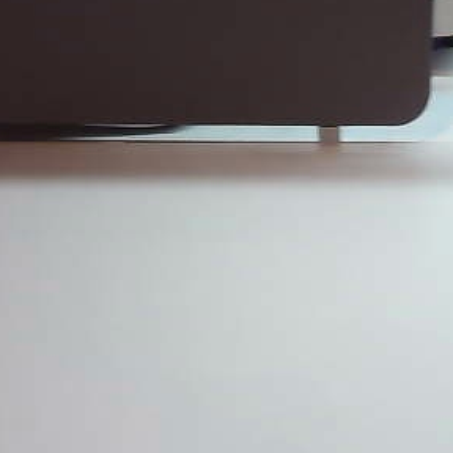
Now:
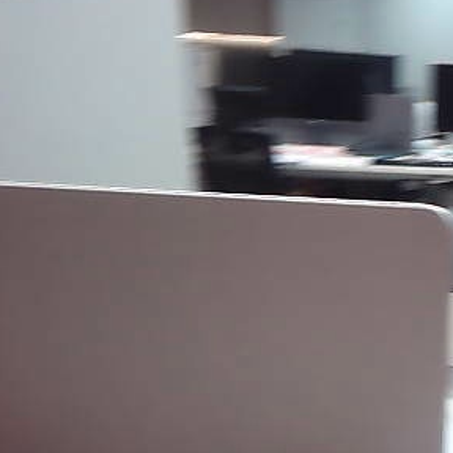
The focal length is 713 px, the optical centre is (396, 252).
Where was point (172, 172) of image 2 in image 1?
out of view
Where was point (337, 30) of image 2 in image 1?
out of view
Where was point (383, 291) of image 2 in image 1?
out of view
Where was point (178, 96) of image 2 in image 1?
out of view
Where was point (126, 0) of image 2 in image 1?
out of view
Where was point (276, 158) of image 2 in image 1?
out of view
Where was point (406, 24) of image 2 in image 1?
out of view
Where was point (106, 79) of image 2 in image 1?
out of view
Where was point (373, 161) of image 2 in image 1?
out of view
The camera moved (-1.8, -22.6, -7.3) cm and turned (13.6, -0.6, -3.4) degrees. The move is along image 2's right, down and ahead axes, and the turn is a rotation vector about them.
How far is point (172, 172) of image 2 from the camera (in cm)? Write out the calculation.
Match in image 1: out of view, so can't triangulate
Depth ~ 246.3 cm
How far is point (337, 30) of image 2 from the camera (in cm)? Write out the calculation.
Match in image 1: out of view, so can't triangulate
Depth ~ 553.7 cm
